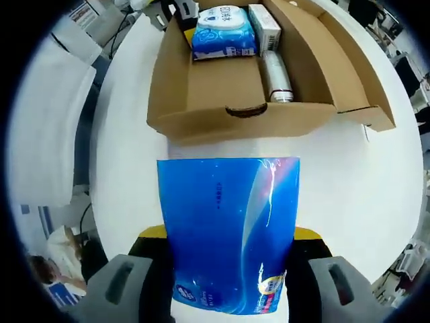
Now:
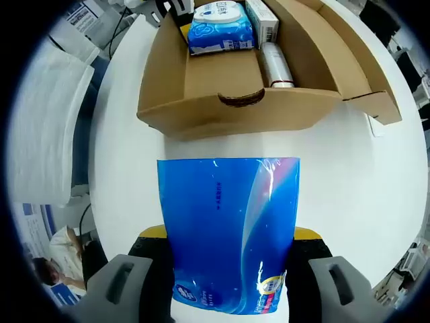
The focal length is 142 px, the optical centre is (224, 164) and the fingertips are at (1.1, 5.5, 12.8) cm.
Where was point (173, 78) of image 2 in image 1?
[177, 83]
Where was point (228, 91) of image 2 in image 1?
[230, 100]
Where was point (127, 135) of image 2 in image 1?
[129, 137]
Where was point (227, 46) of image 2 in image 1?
[230, 53]
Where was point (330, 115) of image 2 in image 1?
[326, 123]
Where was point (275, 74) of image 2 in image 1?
[275, 83]
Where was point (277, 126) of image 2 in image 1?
[277, 133]
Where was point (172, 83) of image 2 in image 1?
[176, 88]
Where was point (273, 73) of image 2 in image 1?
[274, 82]
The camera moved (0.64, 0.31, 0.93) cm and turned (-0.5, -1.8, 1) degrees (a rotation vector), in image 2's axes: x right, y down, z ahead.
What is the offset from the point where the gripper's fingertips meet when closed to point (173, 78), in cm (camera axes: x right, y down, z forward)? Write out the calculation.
In image 1: (177, 83)
Lens distortion: too large to triangulate
Depth ~ 14.3 cm
Right of the camera ~ -6.3 cm
Down from the camera ~ -10.6 cm
Offset = (right, down, depth) - fingertips = (-6.3, -10.6, 14.3) - (1.1, 5.5, 12.8) = (-7.4, -16.1, 1.5) cm
If I closed now, would that point be between the fingertips? no
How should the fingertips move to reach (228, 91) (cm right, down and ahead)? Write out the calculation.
In image 1: (230, 100)
Lens distortion: small
Without the rotation = (230, 100) rotated by (0.5, 1.8, -1) degrees = (233, 98)
Parallax in y = 98 - 91 = 7 px, too small to triangulate
Depth ~ 17.2 cm
Right of the camera ~ 0.6 cm
Down from the camera ~ -9.7 cm
Offset = (right, down, depth) - fingertips = (0.6, -9.7, 17.2) - (1.1, 5.5, 12.8) = (-0.5, -15.2, 4.4) cm
If I closed now, would that point be between the fingertips? no
